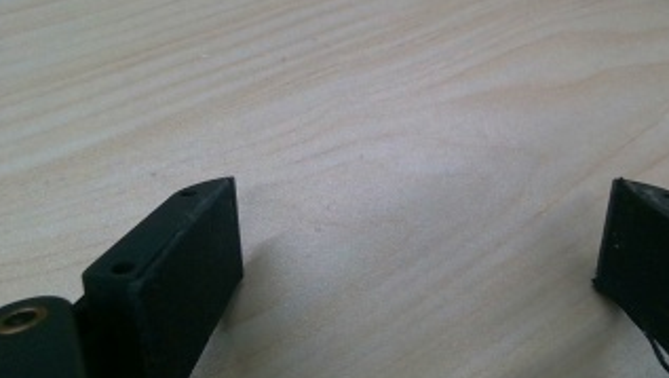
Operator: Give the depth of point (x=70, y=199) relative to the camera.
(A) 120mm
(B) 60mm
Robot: A
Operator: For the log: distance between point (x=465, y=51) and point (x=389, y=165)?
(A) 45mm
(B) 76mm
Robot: A
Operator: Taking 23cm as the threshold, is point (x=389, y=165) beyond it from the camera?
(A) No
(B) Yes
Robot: A
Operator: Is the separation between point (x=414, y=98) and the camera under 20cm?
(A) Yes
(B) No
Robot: A
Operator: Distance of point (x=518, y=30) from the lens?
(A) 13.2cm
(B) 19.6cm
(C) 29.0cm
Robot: A
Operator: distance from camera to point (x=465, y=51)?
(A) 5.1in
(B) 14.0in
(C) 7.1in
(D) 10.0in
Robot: A
